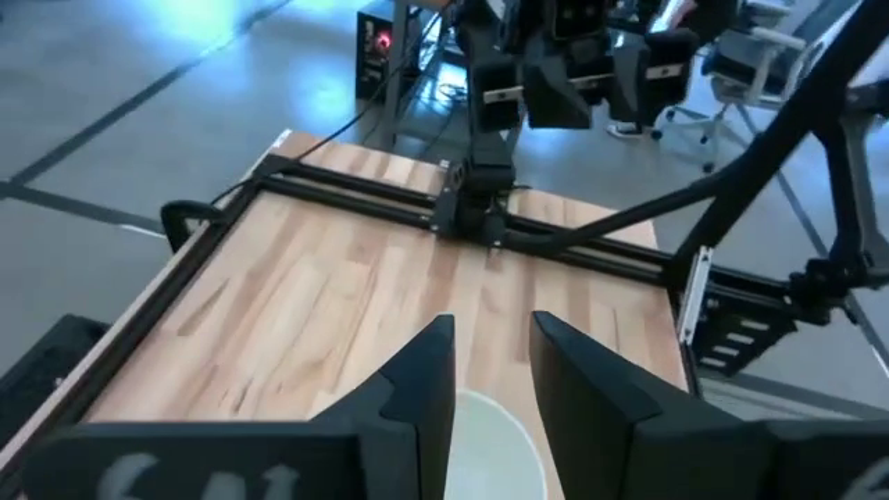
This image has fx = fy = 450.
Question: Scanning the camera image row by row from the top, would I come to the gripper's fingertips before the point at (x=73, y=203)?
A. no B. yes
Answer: A.

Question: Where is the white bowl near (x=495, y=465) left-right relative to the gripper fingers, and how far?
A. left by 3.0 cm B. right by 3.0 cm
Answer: B.

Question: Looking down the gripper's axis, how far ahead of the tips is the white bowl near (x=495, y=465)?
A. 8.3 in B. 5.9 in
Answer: A.

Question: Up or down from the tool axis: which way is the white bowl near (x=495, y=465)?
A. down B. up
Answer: A.

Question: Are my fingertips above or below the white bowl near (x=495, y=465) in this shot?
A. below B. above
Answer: B.

